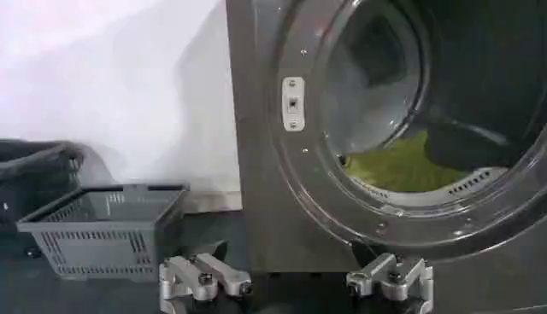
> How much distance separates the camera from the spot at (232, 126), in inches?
I'd say 29.6 inches.
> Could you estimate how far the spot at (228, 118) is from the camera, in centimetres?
The camera is 74.3 centimetres from the spot at (228, 118).
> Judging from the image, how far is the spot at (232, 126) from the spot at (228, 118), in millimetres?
It comes to 24 millimetres.
